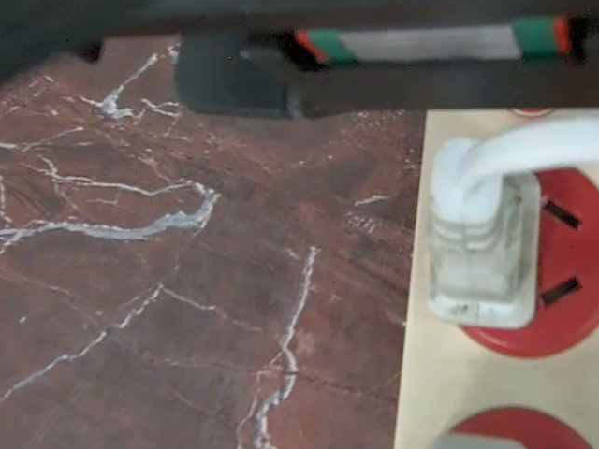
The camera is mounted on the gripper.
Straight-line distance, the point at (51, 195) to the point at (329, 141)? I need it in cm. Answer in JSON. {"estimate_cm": 8}
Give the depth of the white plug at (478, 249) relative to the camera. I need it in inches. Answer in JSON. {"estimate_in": 4}
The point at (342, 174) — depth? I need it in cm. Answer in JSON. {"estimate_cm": 17}
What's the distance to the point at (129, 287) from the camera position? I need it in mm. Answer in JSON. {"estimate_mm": 182}
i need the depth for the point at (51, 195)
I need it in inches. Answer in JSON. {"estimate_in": 8}
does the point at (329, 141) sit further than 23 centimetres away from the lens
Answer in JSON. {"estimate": false}
